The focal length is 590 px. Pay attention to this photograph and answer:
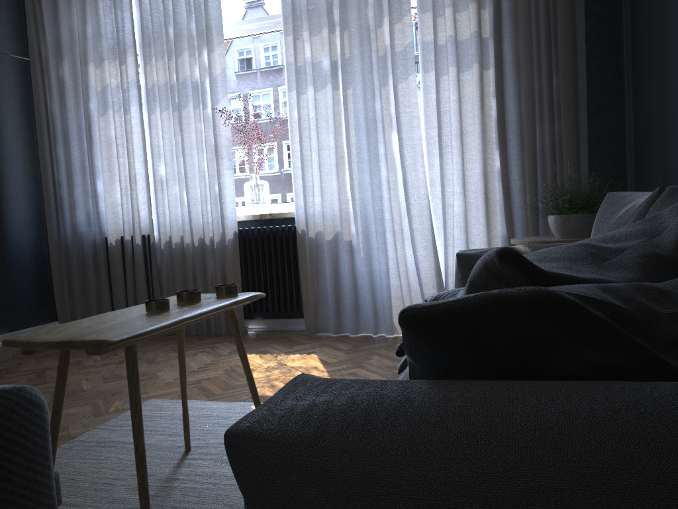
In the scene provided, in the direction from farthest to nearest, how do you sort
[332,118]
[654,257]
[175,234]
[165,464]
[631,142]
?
[175,234] > [332,118] > [631,142] > [165,464] > [654,257]

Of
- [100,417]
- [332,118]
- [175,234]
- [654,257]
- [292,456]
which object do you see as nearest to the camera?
[292,456]

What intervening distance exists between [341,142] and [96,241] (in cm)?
204

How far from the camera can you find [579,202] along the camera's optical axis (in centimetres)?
264

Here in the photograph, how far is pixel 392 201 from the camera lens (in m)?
3.65

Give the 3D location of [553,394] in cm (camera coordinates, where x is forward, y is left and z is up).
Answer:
(51, -19, -11)

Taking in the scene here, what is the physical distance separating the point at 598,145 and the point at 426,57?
1.16m

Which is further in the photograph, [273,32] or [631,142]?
[273,32]

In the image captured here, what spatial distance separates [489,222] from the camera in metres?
3.54

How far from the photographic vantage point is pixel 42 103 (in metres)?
4.45

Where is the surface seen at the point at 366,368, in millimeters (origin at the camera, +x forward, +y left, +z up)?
(2975, -139, -531)

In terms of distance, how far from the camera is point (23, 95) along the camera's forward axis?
4604 millimetres

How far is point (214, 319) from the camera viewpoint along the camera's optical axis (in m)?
4.15

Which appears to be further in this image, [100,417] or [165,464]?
[100,417]

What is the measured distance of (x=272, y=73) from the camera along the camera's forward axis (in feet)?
14.1

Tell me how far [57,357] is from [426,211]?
252cm

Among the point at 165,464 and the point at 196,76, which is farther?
the point at 196,76

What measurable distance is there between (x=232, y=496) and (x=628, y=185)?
2.95 meters

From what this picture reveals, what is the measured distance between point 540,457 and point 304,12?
3802 millimetres

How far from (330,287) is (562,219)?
1.65m

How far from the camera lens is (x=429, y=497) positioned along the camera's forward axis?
449 mm

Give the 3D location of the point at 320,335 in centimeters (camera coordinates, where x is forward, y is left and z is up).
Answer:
(391, 13, -48)

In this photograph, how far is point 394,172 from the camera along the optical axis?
364cm
